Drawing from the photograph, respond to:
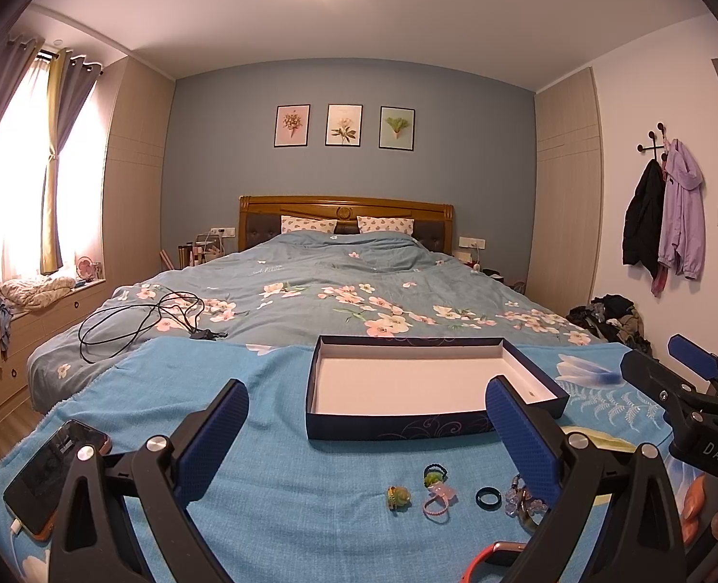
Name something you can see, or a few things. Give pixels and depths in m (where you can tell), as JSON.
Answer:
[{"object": "dark blue ring", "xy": [487, 496]}, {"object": "dark blue open box", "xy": [402, 427], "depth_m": 0.254}, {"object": "black cable", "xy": [138, 319]}, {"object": "orange band", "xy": [474, 578]}, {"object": "floral quilt", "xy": [363, 285]}, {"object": "pink ring", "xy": [439, 497]}]

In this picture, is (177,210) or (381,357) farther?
(177,210)

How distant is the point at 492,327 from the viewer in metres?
0.811

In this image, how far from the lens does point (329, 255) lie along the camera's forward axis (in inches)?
66.13

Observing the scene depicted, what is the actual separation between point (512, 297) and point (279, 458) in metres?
1.226

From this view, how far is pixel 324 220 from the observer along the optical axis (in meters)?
2.247

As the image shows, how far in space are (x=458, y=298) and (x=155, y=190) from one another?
276.4cm

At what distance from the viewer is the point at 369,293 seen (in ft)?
3.364

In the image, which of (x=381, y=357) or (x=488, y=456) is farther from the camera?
(x=381, y=357)

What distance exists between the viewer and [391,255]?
1.896m

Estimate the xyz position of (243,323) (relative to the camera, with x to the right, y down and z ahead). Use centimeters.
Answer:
(-29.2, 8.1, 70.4)

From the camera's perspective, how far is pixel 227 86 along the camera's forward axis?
2094 millimetres

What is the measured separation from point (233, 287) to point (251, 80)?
2.258 metres

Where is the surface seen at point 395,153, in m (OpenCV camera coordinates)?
(0.298, -1.165, 2.294)

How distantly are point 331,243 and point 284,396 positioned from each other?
1.790m

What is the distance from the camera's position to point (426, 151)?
7.496 ft

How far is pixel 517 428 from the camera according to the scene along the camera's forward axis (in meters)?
0.076

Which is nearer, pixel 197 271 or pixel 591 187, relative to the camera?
pixel 197 271
